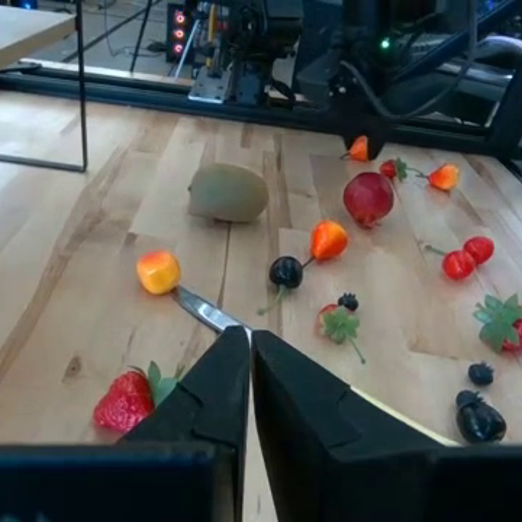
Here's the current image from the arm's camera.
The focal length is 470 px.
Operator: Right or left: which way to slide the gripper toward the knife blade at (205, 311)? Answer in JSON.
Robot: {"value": "left"}
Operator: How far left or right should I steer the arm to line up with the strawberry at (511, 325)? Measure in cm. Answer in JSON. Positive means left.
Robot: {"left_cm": -19.9}
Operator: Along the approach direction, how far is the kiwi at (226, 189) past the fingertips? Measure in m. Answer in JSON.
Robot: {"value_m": 0.317}
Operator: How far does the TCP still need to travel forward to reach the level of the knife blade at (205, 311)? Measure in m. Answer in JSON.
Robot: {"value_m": 0.202}
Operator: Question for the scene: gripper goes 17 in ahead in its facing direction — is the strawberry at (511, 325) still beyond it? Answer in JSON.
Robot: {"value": false}
